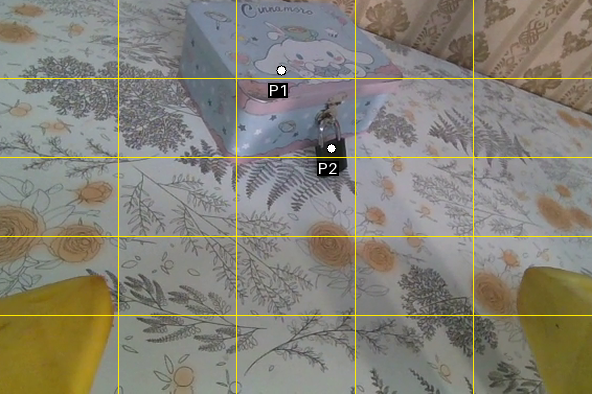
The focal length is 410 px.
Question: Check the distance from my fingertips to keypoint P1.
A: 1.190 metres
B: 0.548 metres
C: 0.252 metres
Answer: C

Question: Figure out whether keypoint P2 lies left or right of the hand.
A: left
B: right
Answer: B

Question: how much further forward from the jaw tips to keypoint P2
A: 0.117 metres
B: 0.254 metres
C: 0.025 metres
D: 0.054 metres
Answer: B

